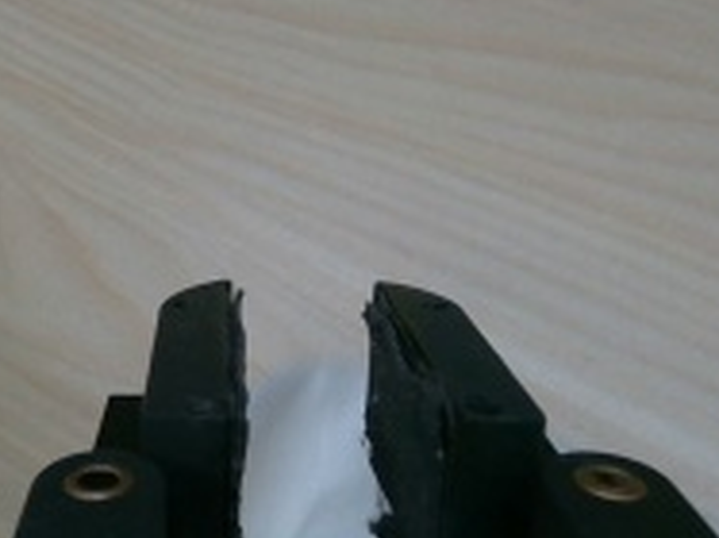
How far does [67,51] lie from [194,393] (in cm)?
20.2

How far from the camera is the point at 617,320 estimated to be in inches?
7.51

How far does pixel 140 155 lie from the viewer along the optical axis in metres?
0.22

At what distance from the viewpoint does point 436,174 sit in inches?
8.40

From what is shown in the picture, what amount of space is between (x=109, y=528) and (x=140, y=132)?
180mm

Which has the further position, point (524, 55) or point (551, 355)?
point (524, 55)

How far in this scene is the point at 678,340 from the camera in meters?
0.19

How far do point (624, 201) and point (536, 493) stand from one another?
145 millimetres

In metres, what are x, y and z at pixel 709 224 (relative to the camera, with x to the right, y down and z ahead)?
(0.077, -0.010, 0.201)

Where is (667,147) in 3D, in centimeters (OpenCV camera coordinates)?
(7.2, -2.8, 21.3)

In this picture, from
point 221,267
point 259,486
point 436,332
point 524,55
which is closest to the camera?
point 436,332

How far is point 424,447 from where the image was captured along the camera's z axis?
8.0cm

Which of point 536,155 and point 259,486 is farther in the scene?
point 536,155

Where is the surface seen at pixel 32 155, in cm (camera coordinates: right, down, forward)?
(-9.3, -3.2, 22.7)

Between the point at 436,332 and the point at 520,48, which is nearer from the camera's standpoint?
the point at 436,332

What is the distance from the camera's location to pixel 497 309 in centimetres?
19.4

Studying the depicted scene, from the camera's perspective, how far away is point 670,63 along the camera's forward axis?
226 mm

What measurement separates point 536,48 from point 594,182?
45mm

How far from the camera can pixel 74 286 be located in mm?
204

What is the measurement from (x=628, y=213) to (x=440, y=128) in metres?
0.05

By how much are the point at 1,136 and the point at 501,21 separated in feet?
0.47

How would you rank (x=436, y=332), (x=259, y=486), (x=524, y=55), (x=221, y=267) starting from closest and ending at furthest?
(x=436, y=332) → (x=259, y=486) → (x=221, y=267) → (x=524, y=55)

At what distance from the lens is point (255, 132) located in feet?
0.74
